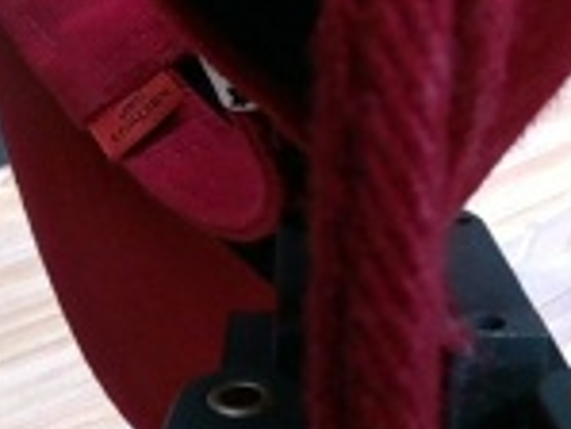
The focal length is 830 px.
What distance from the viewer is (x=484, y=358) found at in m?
0.077

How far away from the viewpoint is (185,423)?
7.2 centimetres

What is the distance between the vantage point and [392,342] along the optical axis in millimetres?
59

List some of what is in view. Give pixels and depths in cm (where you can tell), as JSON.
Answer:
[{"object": "thick red hem", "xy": [373, 396], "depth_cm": 6.0}, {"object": "small orange label", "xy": [136, 116]}]

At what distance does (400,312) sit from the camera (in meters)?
0.059
